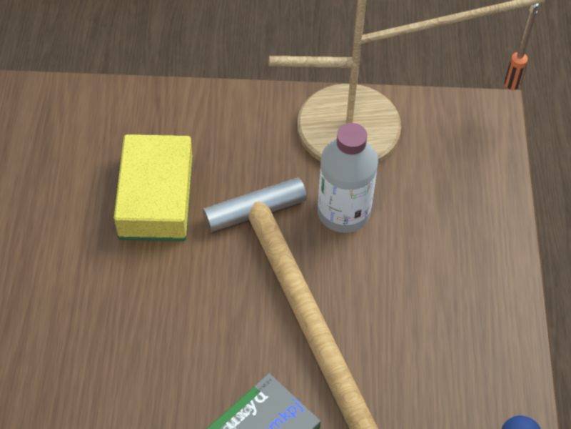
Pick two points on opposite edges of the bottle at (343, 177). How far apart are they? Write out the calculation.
True span ~ 5.7 cm
Edge pixels: (319, 175), (375, 180)
Apparent span = sqrt((375 - 319)**2 + (180 - 175)**2) = 56 px
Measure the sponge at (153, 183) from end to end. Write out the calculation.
True span ~ 11.8 cm
Edge pixels: (149, 240), (157, 135)
Apparent span = sqrt((157 - 149)**2 + (240 - 135)**2) = 105 px
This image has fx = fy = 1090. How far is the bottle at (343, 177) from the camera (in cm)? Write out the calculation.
Depth = focal length * true span / apparent span = 1090 * 5.7 / 56 = 110.9 cm
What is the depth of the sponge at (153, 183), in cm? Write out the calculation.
Depth = focal length * true span / apparent span = 1090 * 11.8 / 105 = 122.5 cm
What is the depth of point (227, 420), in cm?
101.9
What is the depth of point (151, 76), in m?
1.293
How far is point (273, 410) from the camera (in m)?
1.026
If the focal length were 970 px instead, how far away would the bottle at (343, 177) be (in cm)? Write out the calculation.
Depth = focal length * true span / apparent span = 970 * 5.7 / 56 = 98.7 cm
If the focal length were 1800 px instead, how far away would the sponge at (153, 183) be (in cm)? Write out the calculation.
Depth = focal length * true span / apparent span = 1800 * 11.8 / 105 = 202.3 cm
